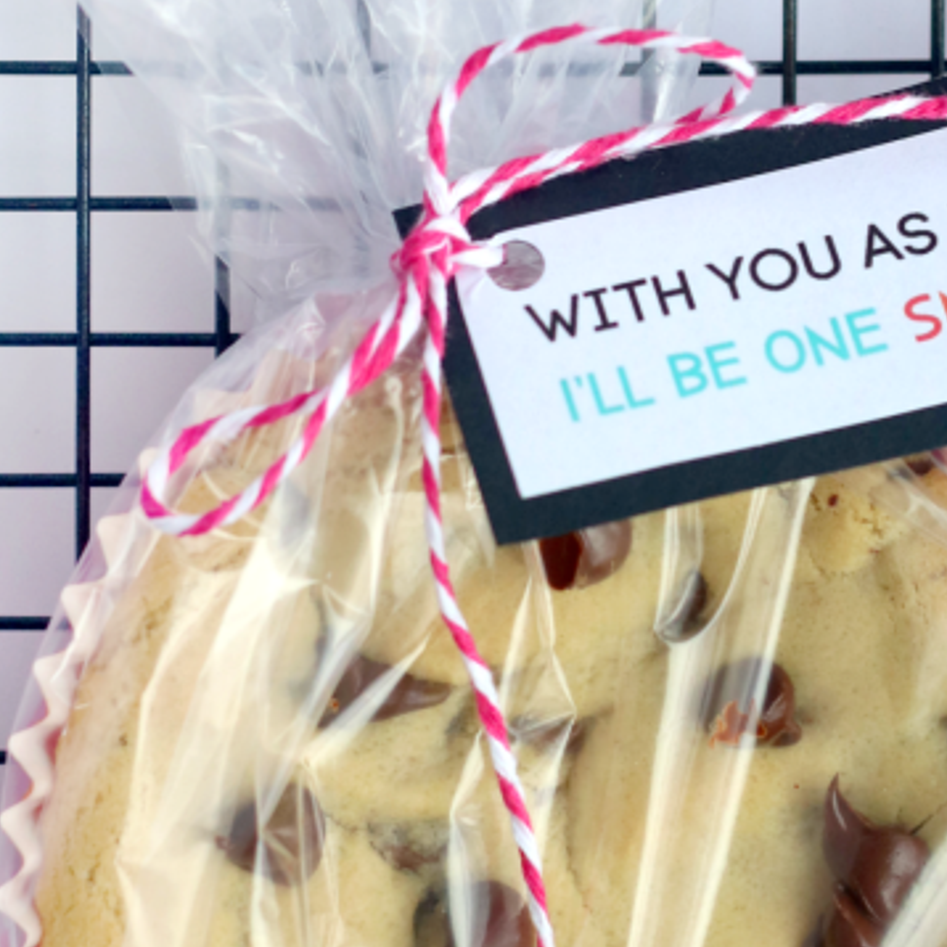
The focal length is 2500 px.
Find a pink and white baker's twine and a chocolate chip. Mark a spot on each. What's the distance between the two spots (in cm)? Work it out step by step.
Pink and white baker's twine: pixel (456, 255), depth ≈ 20.9 cm
Chocolate chip: pixel (871, 858), depth ≈ 21.7 cm
Gap in the image plane ≈ 6.3 cm
Depth gap = 21.7 - 20.9 = 0.8 cm
Distance = √(gap in the image plane² + depth gap²) = √(6.3² + 0.8²) = 6.4 cm
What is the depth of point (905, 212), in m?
0.22
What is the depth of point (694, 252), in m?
0.22
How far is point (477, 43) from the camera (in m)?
0.22
